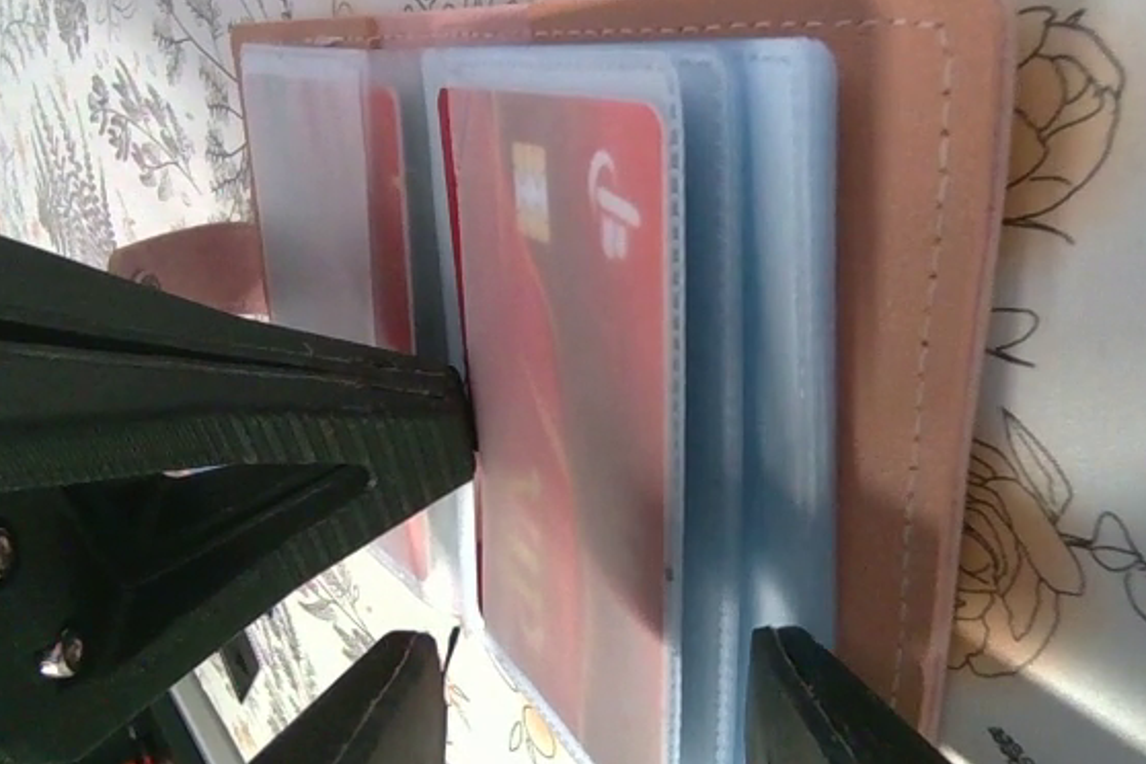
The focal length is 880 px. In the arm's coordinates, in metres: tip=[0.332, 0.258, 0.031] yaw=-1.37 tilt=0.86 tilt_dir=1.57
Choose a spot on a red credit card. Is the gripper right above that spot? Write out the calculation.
Red credit card: at (578, 395)
Going straight down, the gripper lands at: (650, 650)
Gap right in the picture ≈ -0.013 m
Gap up in the picture ≈ 0.027 m
Picture right, in the arm's axes = (cos(yaw), sin(yaw)) = (cos(-1.37), sin(-1.37)) = (0.199, -0.980)
Picture up, in the arm's axes = (-sin(yaw), cos(yaw)) = (0.980, 0.199)
Move = gap right · picture right + gap up · picture up = -0.013 · (0.199, -0.980) + 0.027 · (0.980, 0.199) = (0.024, 0.018) m
Target = tip + move = (0.332, 0.258) + (0.024, 0.018) = (0.356, 0.276) m
Distance to move = √(0.024² + 0.018²) = 0.030 m
Lined up (within 0.02 m)? 0.030 ≥ 0.02, so no
